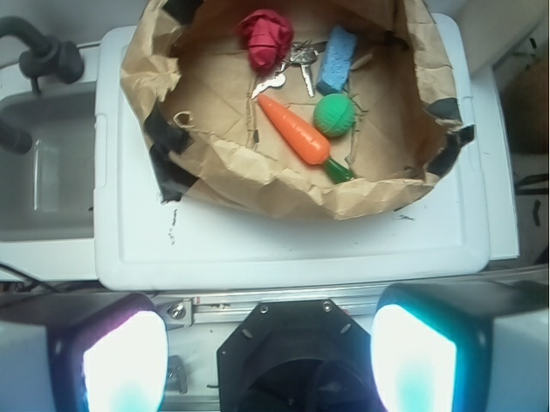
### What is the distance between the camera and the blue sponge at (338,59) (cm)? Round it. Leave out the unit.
28

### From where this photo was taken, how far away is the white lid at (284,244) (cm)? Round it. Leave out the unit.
29

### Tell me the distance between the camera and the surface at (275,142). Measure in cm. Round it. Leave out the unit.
29

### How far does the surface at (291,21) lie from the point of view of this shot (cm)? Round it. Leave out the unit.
29

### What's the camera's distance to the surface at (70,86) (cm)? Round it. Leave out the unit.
30

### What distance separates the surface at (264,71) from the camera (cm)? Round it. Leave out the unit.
30

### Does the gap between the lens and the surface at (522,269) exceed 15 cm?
Yes

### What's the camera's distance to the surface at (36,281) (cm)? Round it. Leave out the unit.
28

